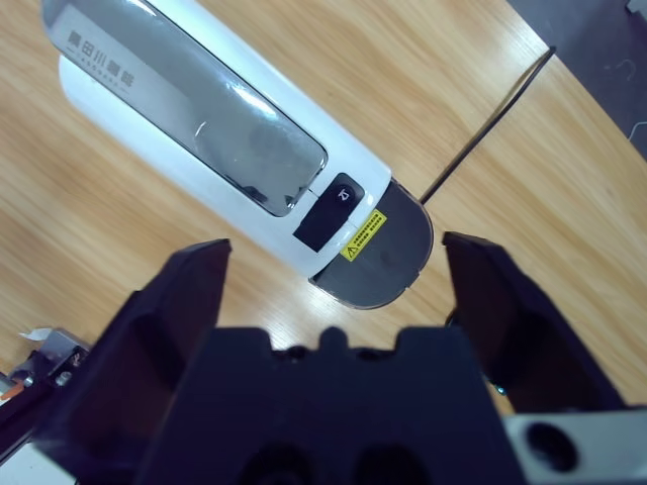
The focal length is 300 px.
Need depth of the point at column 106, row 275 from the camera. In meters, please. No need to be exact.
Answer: 0.38 m
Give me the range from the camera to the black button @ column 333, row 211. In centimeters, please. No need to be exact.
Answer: 18 cm
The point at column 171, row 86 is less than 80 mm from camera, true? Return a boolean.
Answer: false
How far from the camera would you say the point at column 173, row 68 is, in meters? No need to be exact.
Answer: 0.16 m
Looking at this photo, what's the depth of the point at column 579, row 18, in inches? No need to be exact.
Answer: 46 in
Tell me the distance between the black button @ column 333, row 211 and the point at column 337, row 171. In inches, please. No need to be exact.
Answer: 1 in
